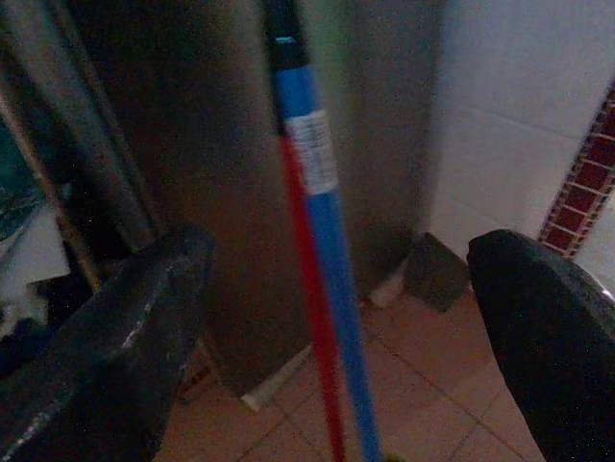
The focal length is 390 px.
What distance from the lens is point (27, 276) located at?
1.860 ft

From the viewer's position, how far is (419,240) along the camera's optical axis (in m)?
1.05

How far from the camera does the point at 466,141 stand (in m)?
0.84

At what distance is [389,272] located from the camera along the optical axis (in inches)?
39.65

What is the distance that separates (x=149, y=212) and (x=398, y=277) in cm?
72.7

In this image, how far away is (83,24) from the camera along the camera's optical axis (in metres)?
0.34

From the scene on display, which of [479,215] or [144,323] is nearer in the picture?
[144,323]

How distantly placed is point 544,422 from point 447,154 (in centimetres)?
88.9

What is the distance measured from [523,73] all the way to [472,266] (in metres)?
0.74

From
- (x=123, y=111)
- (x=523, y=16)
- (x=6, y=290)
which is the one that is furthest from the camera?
(x=523, y=16)

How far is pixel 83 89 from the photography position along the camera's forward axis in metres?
0.38

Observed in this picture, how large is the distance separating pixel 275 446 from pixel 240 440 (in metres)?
0.08

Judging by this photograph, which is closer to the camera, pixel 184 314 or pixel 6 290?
pixel 184 314

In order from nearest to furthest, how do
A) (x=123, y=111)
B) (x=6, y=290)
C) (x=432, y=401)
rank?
(x=123, y=111)
(x=6, y=290)
(x=432, y=401)

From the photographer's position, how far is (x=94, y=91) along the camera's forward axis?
368 mm

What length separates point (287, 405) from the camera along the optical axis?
863 mm

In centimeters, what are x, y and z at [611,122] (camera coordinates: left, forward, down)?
(-48.9, 61.8, -16.7)

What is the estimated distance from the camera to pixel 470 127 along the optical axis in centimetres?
81.6

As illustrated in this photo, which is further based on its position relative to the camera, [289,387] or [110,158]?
[289,387]

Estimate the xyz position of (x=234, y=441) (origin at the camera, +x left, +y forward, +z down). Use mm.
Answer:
(155, 819, 457)

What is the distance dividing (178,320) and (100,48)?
369 millimetres

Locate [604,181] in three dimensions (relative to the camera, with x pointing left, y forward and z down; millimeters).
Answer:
(-513, 662, -78)

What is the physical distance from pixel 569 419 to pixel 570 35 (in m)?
0.74
